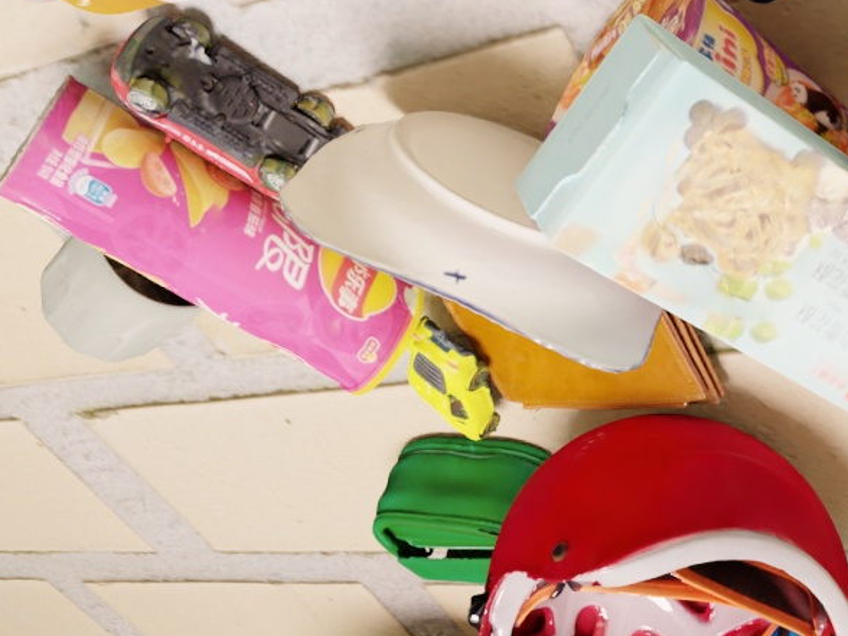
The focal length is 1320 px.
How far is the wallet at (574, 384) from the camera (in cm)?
70.8
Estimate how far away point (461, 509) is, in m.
0.827
